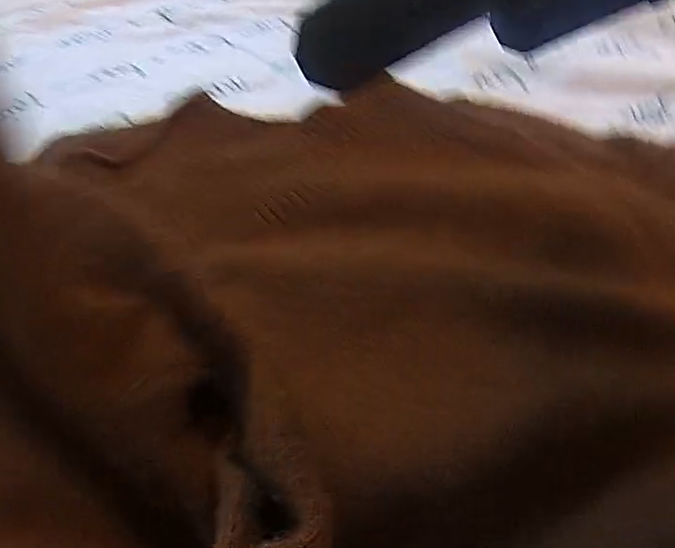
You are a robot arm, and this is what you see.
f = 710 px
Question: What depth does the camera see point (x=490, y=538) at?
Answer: 0.149 metres.

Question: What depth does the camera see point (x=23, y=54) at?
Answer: 0.428 metres.

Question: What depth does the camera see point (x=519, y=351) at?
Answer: 0.174 metres.

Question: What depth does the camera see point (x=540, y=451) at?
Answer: 0.157 metres.

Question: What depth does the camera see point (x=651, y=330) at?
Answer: 0.176 metres.

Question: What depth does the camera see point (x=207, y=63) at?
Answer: 0.405 metres.

